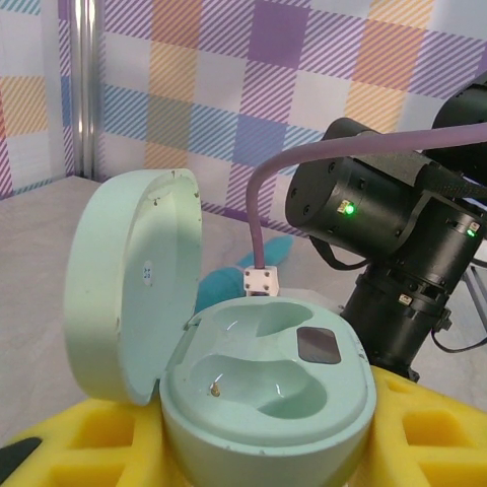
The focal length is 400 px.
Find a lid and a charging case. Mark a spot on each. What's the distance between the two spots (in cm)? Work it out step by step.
Lid: at (133, 271), depth ≈ 7.1 cm
Charging case: at (262, 379), depth ≈ 7.3 cm
Difference in the image plane ≈ 3.0 cm
Depth difference = 7.3 - 7.1 = 0.2 cm
Straight-line distance = √(difference in the image plane² + depth difference²) = √(3.0² + 0.2²) = 3.0 cm
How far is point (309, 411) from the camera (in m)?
0.066
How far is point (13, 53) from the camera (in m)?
0.589
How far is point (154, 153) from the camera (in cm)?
76.7
